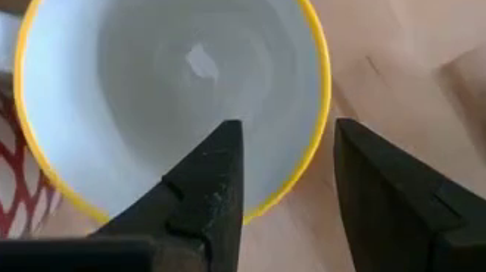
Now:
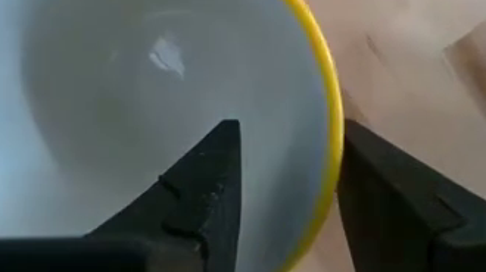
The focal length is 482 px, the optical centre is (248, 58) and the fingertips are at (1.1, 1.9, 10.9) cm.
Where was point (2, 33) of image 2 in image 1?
[91, 23]
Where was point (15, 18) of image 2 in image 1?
[101, 17]
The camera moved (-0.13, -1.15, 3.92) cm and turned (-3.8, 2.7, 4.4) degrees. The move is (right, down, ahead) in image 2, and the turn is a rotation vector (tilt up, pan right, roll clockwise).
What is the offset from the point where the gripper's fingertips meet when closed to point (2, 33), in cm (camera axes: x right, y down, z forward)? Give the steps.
Same point in image 1: (91, 23)
Lens distortion: small
Without the rotation = (91, 23) rotated by (3.8, -2.7, -4.4) degrees = (61, 3)
Shift in x = 61 - 2 = 59 px
Pixels from centre = 61 - 248 = -187 px
Depth = (focal length * move right - pixels from centre * move ahead) / shift = (482 * (-0.13) - (-187) * 3.92) / 59 = (-62.66 - (-733.04)) / 59 = 670.38 / 59 = 11.4 cm
Right of the camera = (x - centre x) * depth / focal length = (2 - 248) * 11.4 / 482 = -5.8 cm
Down from the camera = (y - centre y) * depth / focal length = (33 - 58) * 11.4 / 482 = -0.6 cm
From the fingertips = (right, down, depth) - fingertips = (-5.8, -0.6, 11.4) - (1.1, 1.9, 10.9) = (-6.9, -2.5, 0.5) cm
If I closed now, would that point be between the fingertips? no
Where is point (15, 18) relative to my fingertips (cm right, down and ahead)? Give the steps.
Same point in image 1: (101, 17)
Lens distortion: small
Without the rotation = (101, 17) rotated by (3.8, -2.7, -4.4) degrees = (71, -4)
Shift in x = 71 - 15 = 56 px
Pixels from centre = 71 - 248 = -177 px
Depth = (focal length * move right - pixels from centre * move ahead) / shift = (482 * (-0.13) - (-177) * 3.92) / 56 = (-62.66 - (-693.84)) / 56 = 631.18 / 56 = 11.3 cm
Right of the camera = (x - centre x) * depth / focal length = (15 - 248) * 11.3 / 482 = -5.5 cm
Down from the camera = (y - centre y) * depth / focal length = (18 - 58) * 11.3 / 482 = -0.9 cm
From the fingertips = (right, down, depth) - fingertips = (-5.5, -0.9, 11.3) - (1.1, 1.9, 10.9) = (-6.6, -2.8, 0.4) cm
If I closed now, would that point be between the fingertips? no
